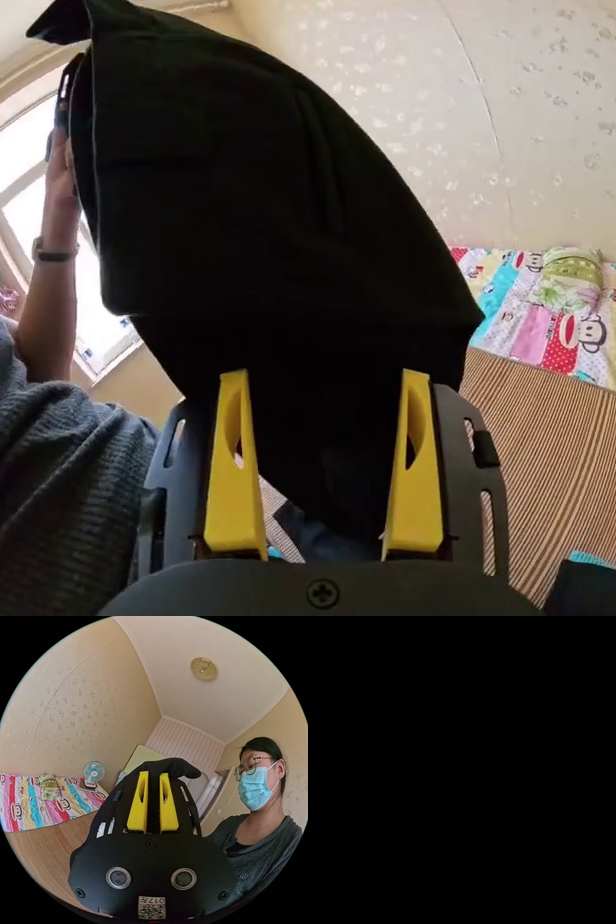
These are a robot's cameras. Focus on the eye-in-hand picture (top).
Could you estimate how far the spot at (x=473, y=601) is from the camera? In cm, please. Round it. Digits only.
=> 3
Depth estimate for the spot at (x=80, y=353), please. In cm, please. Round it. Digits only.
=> 158
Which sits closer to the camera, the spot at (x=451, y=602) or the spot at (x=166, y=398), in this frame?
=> spot at (x=451, y=602)
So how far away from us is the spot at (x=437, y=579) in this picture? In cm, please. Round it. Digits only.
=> 3
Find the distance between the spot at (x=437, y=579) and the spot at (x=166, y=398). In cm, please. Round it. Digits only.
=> 222
